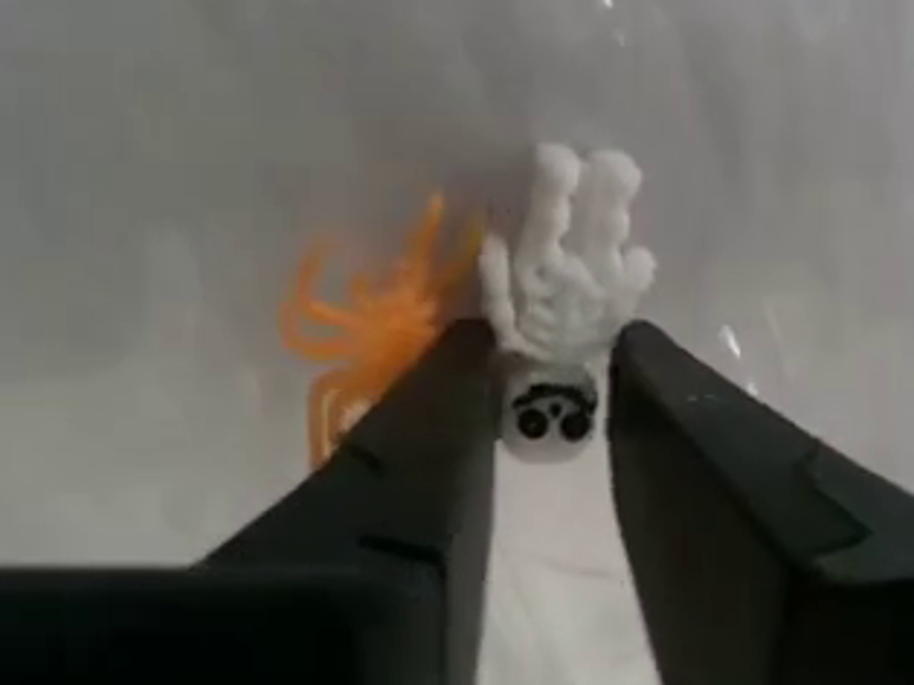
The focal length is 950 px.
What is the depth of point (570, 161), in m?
0.103
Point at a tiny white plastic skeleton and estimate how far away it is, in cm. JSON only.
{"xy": [564, 291], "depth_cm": 10.0}
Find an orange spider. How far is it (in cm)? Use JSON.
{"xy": [390, 317], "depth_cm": 10.8}
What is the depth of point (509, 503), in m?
0.118
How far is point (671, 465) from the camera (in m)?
0.083
